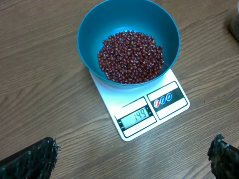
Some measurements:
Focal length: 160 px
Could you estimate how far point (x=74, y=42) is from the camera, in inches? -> approx. 15.4in
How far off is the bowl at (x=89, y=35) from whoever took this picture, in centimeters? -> approx. 29.9cm
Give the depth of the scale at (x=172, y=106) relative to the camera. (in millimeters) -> approx. 315mm
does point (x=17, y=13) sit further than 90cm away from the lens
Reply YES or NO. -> NO
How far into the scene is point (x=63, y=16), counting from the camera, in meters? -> approx. 0.415m
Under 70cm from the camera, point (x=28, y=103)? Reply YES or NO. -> YES
